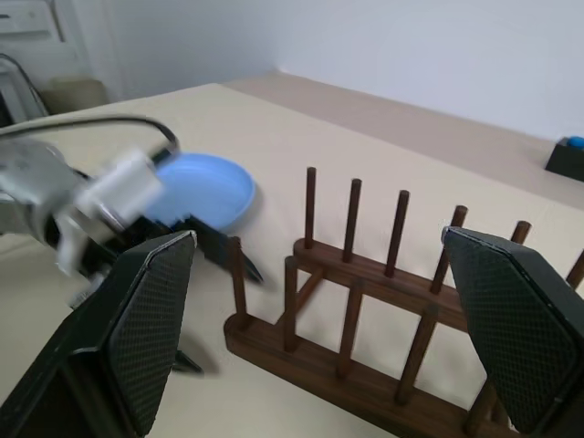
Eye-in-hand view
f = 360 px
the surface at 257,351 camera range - 23.8 centimetres
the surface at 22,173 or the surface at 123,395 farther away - the surface at 22,173
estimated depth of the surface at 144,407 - 6.8 centimetres
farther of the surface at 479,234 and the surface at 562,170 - the surface at 562,170
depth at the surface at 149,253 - 7.6 centimetres
